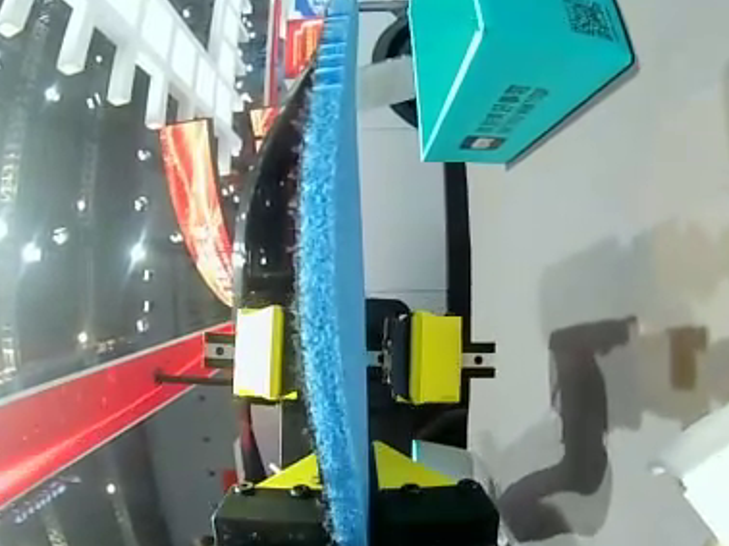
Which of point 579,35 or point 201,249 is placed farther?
point 201,249

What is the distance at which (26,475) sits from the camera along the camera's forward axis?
120.59 inches

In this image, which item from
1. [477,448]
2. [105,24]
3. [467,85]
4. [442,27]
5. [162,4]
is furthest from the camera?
[162,4]

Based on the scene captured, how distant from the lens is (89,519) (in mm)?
3838

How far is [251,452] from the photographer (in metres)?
2.66

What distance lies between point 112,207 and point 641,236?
612.7cm

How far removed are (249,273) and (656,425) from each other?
2.57m

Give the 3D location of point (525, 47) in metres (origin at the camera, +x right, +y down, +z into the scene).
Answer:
(0.125, -0.177, 0.267)

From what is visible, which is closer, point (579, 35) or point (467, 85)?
point (579, 35)

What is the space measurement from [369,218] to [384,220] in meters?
0.10

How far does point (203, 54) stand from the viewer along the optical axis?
19.904 feet

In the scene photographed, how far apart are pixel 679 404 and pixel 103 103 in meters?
6.49

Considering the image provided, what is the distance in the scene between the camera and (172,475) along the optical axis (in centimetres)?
532.9

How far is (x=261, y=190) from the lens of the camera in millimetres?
2642

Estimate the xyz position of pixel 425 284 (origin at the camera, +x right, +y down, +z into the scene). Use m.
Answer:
(0.387, 0.071, 2.596)

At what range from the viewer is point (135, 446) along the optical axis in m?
5.06

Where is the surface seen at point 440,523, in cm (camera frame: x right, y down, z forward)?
(1.5, 4.7, 6.6)

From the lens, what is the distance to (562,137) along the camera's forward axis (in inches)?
16.41

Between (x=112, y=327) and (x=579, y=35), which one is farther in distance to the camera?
(x=112, y=327)

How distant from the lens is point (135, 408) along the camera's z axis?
16.492 feet

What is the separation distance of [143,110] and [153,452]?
537.5cm

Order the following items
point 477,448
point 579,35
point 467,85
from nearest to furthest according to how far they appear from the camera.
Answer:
1. point 579,35
2. point 467,85
3. point 477,448

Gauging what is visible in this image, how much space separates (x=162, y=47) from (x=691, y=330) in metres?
7.50
